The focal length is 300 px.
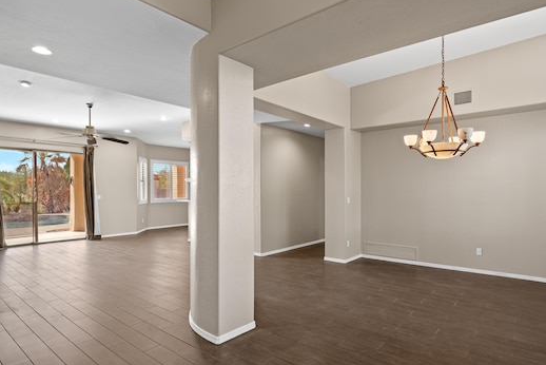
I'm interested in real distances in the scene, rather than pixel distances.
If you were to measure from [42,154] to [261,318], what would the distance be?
7681 mm

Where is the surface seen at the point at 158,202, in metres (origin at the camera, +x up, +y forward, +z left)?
(-0.69, 10.59, 4.00)

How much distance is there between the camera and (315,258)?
5800 millimetres

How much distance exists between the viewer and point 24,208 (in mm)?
7572

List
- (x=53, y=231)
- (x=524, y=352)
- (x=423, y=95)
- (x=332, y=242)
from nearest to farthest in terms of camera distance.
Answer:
(x=524, y=352), (x=423, y=95), (x=332, y=242), (x=53, y=231)

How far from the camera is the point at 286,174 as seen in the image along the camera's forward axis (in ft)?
22.2

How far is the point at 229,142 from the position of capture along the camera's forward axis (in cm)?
279

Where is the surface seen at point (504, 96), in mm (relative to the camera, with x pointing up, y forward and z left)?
(1210, 4054, -3271)

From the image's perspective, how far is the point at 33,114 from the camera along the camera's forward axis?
6489 millimetres

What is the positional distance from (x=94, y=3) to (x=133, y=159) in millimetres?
7892

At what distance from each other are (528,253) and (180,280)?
17.2 feet

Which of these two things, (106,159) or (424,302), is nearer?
(424,302)

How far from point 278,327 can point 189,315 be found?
103 cm

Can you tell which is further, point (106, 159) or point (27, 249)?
point (106, 159)

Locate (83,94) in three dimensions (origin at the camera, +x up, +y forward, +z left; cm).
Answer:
(145, 506, 312)

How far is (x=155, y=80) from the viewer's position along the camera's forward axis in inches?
146

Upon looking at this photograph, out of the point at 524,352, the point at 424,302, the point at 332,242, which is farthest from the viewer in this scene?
the point at 332,242

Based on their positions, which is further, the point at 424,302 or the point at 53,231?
the point at 53,231

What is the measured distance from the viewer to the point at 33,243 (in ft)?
25.0

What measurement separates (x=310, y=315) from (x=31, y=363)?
2.46 metres

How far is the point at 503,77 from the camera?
4.07 m

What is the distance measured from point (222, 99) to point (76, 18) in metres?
1.24

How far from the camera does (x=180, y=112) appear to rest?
6.20 meters
